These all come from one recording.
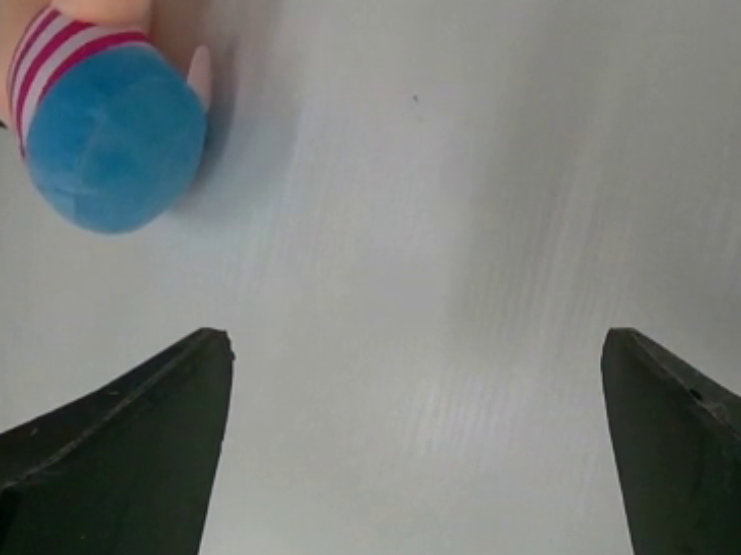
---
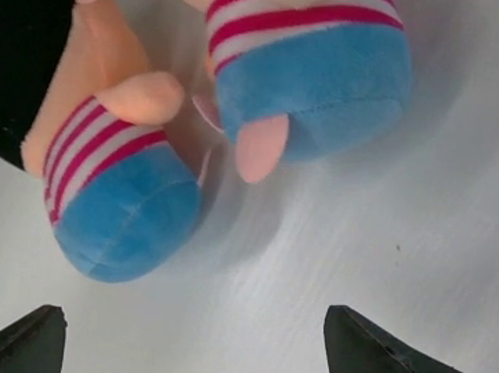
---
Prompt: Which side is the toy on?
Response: left

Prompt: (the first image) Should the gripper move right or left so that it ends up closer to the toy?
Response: left

